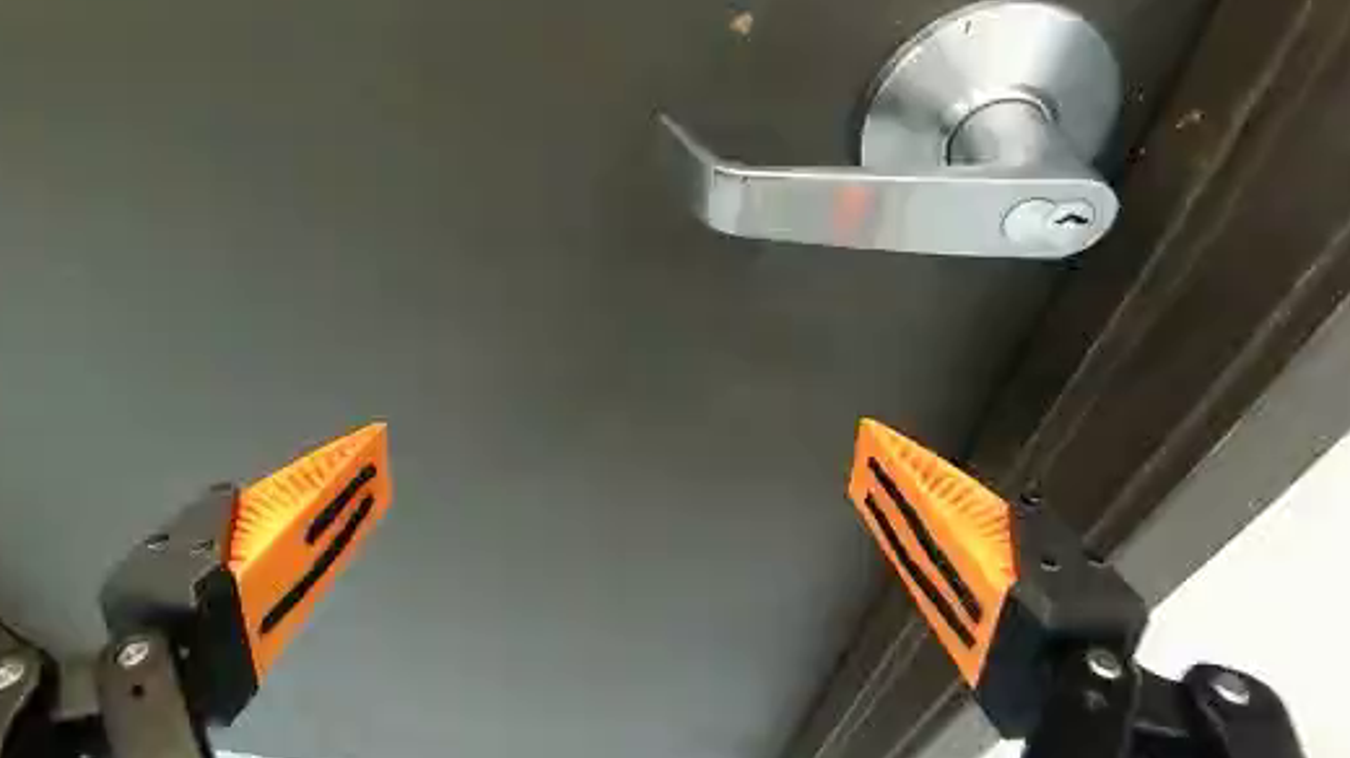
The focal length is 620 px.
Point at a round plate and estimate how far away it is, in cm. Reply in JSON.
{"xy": [1013, 48], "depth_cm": 20.8}
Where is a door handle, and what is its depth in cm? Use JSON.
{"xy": [990, 112], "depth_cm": 21.3}
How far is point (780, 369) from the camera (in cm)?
31.2
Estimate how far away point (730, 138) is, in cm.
24.4
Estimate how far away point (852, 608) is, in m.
0.43
